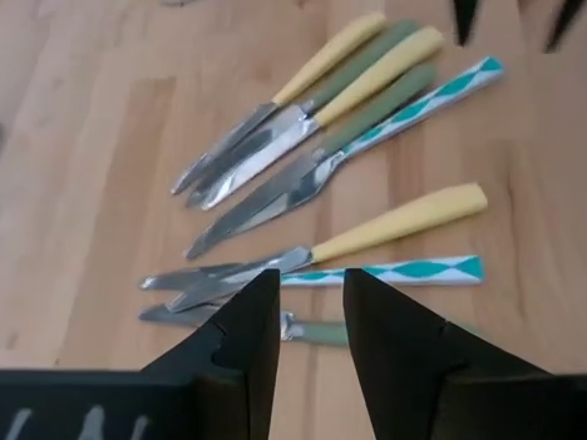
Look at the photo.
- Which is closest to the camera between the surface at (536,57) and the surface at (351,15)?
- The surface at (536,57).
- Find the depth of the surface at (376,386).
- About 8.4 centimeters.
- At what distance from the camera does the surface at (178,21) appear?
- About 40.3 centimeters.
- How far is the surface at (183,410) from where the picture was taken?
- About 3.4 centimeters.
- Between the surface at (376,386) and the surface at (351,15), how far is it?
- About 33.3 centimeters.
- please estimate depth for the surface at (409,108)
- About 28.8 centimeters.
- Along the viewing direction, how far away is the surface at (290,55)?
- About 34.4 centimeters.
